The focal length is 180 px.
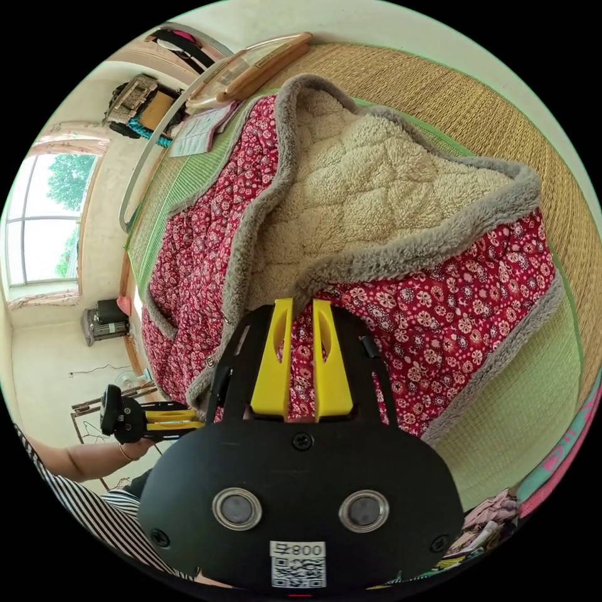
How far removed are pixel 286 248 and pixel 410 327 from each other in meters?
0.145

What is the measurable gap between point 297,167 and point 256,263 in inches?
5.04

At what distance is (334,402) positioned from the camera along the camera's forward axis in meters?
0.062

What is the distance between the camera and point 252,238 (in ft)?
0.588

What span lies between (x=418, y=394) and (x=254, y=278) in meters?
0.208

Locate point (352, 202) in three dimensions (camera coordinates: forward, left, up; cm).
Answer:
(15.3, -4.9, 10.4)

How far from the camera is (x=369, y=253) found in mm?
137

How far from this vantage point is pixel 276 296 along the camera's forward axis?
18.5cm

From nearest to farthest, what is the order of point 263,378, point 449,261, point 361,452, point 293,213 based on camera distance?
point 361,452 → point 263,378 → point 449,261 → point 293,213

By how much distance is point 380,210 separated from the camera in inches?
5.45

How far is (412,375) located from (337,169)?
21.8 cm

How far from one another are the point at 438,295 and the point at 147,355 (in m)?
0.563

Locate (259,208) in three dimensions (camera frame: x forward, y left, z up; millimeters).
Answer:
(173, 49, 108)

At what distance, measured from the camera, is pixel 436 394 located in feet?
0.407

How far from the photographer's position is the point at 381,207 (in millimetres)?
138

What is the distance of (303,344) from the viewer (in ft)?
0.590

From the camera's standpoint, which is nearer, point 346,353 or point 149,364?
point 346,353

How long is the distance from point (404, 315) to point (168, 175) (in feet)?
2.298

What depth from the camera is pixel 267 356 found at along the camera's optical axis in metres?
0.078

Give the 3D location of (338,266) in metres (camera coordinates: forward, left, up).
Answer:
(0.153, -0.031, 0.036)

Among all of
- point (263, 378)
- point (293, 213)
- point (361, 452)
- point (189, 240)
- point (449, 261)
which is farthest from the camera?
point (189, 240)

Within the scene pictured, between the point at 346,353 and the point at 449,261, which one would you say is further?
the point at 449,261
